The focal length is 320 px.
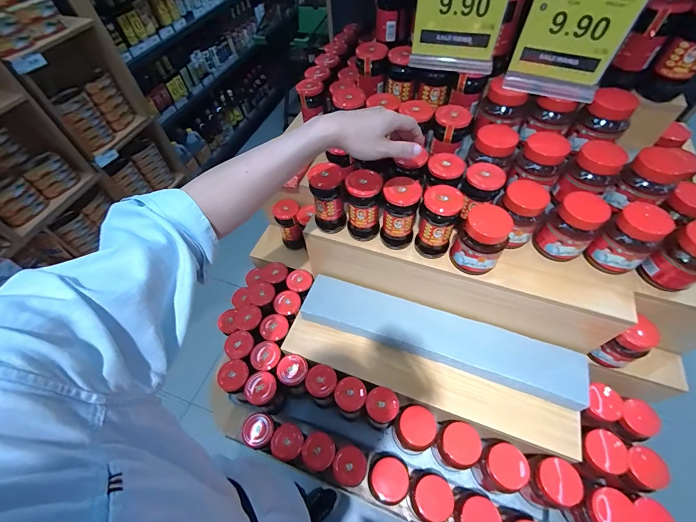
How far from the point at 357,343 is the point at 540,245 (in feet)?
1.39

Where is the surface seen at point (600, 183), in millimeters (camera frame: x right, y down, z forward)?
(448, -137, 566)

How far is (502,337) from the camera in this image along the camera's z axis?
69.3 centimetres

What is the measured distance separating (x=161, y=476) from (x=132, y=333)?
0.391ft

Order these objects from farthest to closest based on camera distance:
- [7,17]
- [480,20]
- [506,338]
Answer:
[7,17]
[506,338]
[480,20]

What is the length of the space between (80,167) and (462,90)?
1.62m

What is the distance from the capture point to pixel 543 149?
0.59m

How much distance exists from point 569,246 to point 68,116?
1801 mm

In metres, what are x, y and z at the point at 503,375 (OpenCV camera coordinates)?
(0.313, 0.231, 0.646)

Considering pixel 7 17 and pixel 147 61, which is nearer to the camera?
pixel 7 17

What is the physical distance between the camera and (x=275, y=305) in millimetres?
785

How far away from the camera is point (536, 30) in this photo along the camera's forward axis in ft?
1.70

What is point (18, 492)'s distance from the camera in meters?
0.18

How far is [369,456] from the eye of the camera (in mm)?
756

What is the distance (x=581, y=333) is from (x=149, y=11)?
257.8cm

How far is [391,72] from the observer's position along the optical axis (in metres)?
0.65

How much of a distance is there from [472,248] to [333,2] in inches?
39.88

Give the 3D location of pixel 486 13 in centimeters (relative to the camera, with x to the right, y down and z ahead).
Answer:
(23.1, -41.1, 52.8)

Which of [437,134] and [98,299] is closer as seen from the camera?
[98,299]

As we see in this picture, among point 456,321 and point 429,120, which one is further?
point 456,321

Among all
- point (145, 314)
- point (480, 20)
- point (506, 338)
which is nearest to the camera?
point (145, 314)

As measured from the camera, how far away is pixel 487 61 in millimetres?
580

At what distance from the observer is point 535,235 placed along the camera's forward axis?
620 mm
